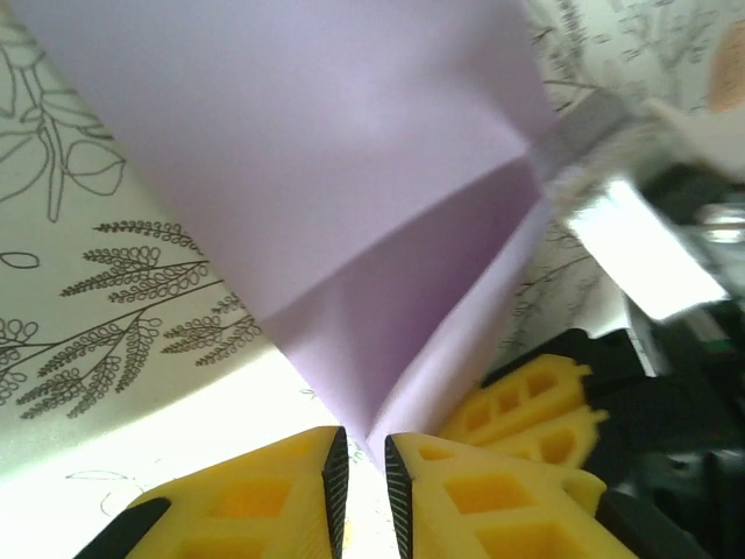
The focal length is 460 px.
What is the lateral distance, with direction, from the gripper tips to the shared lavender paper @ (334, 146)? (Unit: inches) Left 0.5 inches.
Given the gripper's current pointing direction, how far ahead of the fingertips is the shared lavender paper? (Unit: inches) About 1.5 inches.
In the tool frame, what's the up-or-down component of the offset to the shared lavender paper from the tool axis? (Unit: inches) Up 2.1 inches.
